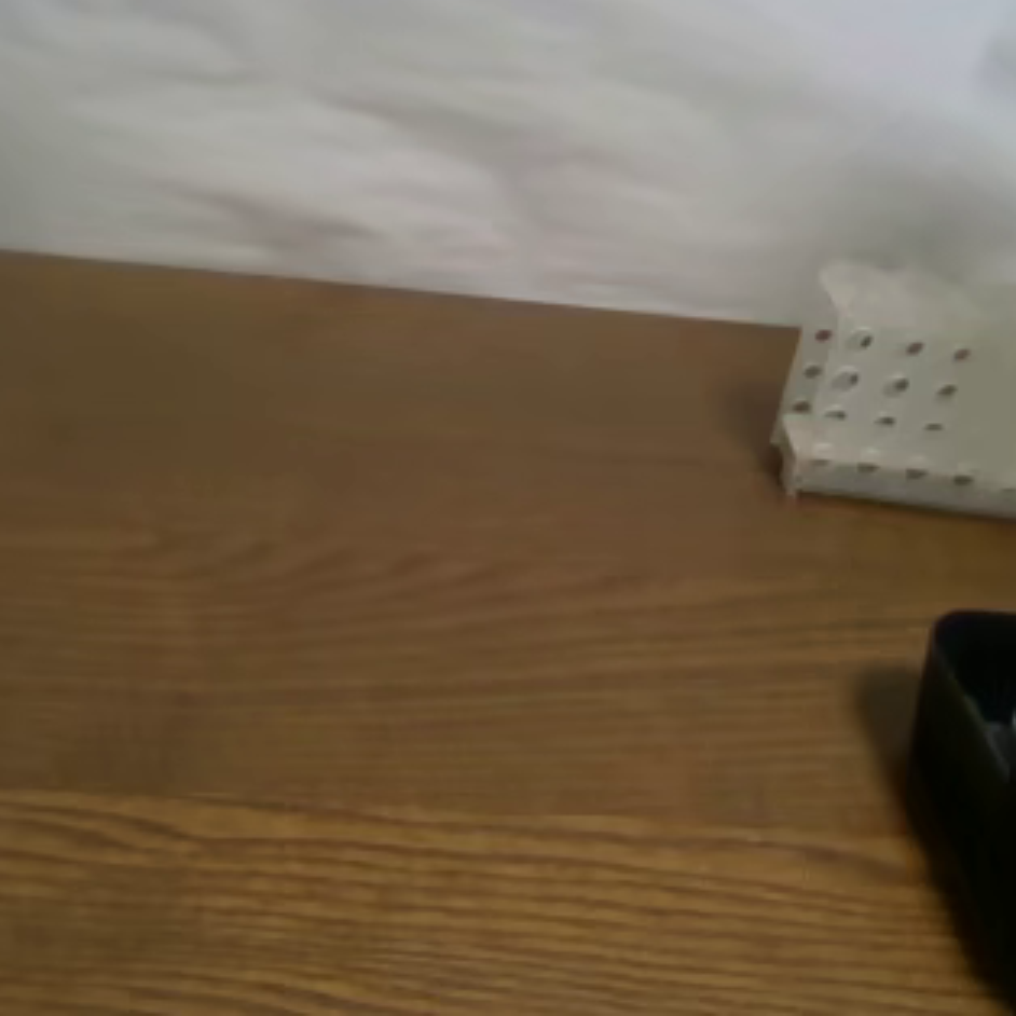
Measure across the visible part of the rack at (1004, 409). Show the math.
Real size ≈ 10.8 cm
Opposite edges: (1013, 518), (1015, 285)
Apparent size = √((1015 - 1013)² + (518 - 285)²) = 233 px
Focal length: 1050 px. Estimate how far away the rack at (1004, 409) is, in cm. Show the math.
Distance = focal length · real size / apparent size = 1050 · 10.8 / 233 = 48.7 cm
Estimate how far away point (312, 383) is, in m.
0.524
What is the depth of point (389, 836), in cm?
30.1
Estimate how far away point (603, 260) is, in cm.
62.9
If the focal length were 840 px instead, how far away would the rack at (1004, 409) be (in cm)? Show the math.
Distance = focal length · real size / apparent size = 840 · 10.8 / 233 = 38.9 cm
